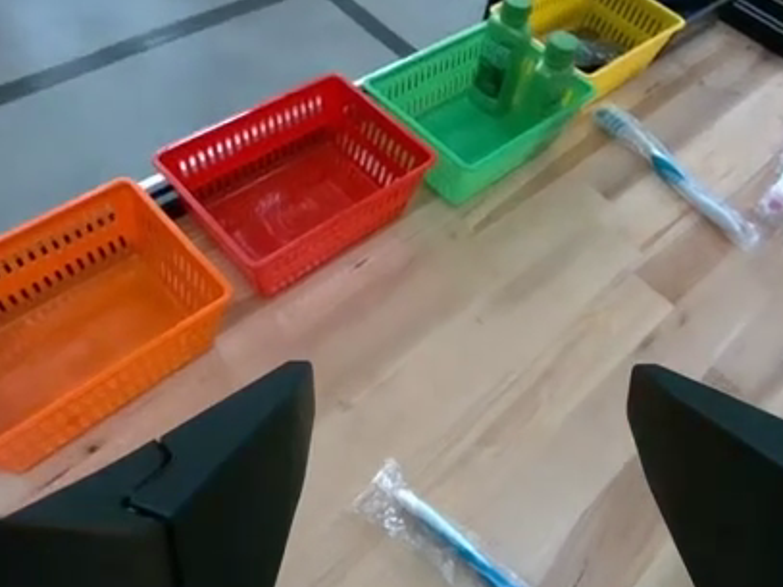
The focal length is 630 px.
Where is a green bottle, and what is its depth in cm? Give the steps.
Location: (508, 37)
Edge pixels: (481, 46), (526, 57)
Size in pixels = sqrt((526 - 481)**2 + (57 - 46)**2) = 46 px
Actual size ~ 3.8 cm
Depth = focal length * actual size / size in pixels = 630 * 3.8 / 46 = 52.0 cm
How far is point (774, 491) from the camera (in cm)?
6.9
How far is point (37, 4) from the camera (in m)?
1.846
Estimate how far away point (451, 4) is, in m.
2.084
